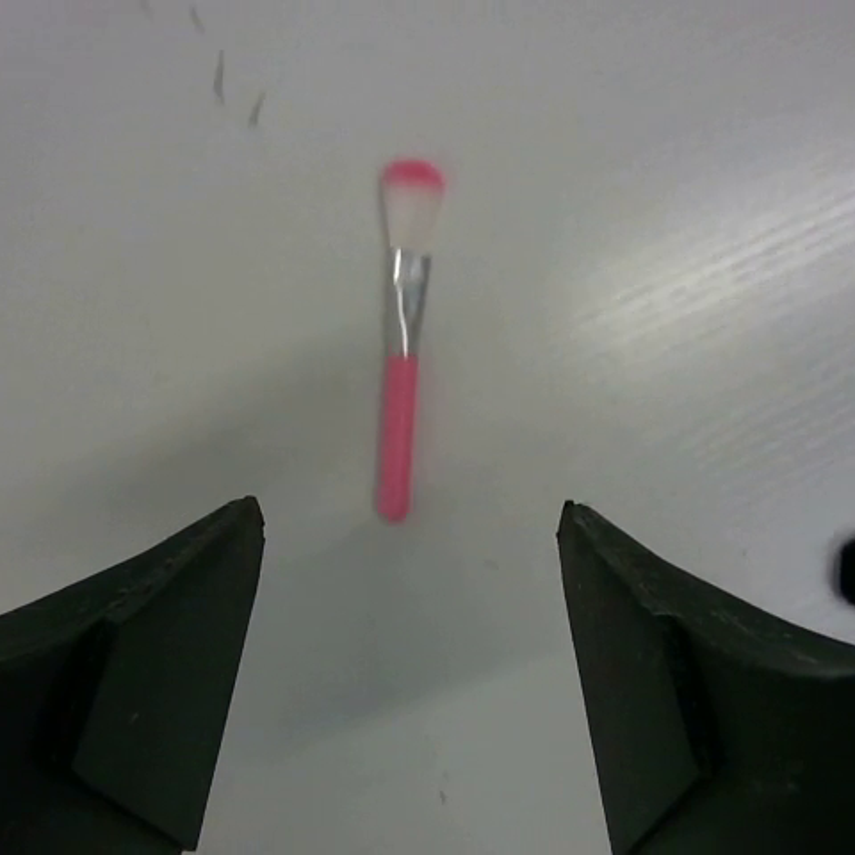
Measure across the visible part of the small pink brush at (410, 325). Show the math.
Physical size: about 12.2 cm
Edge pixels: (406, 514), (414, 161)
Apparent size = sqrt((414 - 406)^2 + (514 - 161)^2) = 353 px
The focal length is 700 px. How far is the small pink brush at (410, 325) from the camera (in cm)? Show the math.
Distance from the camera = focal length * physical size / apparent size = 700 * 12.2 / 353 = 24.2 cm
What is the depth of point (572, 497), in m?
0.24
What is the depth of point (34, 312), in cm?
25.6
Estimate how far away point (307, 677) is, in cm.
26.3
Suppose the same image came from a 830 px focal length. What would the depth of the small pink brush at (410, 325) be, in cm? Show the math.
Distance from the camera = focal length * physical size / apparent size = 830 * 12.2 / 353 = 28.7 cm
